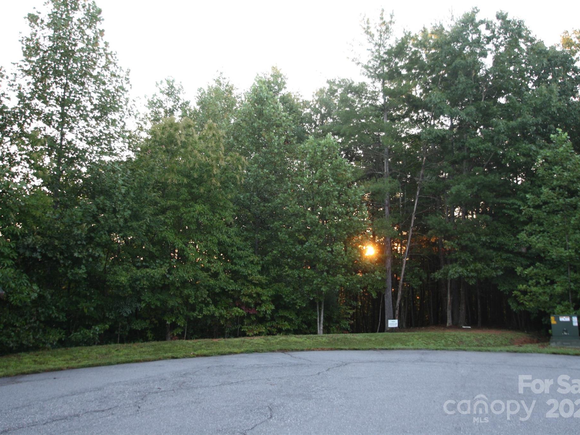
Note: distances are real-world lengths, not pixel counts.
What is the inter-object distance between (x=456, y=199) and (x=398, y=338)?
8423mm

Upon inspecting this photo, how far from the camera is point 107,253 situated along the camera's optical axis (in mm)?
13820

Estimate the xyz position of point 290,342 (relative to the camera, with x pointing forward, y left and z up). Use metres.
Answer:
(12.75, -0.03, -3.66)

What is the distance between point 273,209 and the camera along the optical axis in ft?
65.3

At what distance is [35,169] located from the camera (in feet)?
39.7

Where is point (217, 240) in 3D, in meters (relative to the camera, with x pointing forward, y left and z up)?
(16.85, 2.80, -0.91)

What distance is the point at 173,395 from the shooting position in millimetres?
5872

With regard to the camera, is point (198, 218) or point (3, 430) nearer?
point (3, 430)

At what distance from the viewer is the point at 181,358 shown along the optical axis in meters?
9.80

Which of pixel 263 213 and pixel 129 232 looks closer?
pixel 129 232

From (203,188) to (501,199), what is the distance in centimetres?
1406

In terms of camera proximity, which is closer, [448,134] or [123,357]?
[123,357]

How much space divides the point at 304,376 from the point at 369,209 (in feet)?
57.3

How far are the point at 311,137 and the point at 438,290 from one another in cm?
1992

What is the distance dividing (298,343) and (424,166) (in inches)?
557

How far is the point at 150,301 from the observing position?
15.0 metres

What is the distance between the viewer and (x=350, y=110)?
2150 centimetres

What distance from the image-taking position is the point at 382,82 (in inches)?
862

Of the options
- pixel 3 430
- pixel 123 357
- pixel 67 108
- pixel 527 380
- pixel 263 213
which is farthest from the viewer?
pixel 263 213

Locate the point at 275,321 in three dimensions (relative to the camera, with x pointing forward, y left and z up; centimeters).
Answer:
(1861, 60, -447)

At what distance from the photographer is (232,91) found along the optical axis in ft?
94.6

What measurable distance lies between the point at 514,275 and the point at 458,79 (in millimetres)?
9905

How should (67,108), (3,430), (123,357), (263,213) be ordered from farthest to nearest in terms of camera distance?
(263,213) > (67,108) > (123,357) > (3,430)
